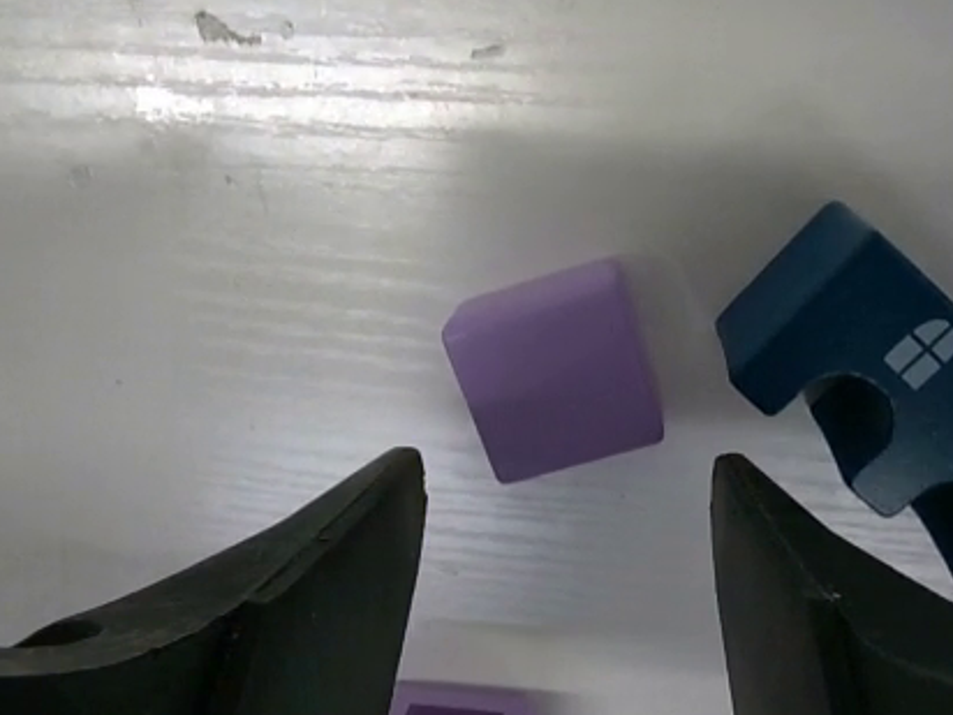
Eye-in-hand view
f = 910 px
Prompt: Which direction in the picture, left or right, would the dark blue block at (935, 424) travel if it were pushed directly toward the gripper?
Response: Left.

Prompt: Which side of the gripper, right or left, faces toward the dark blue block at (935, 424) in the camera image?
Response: Right.

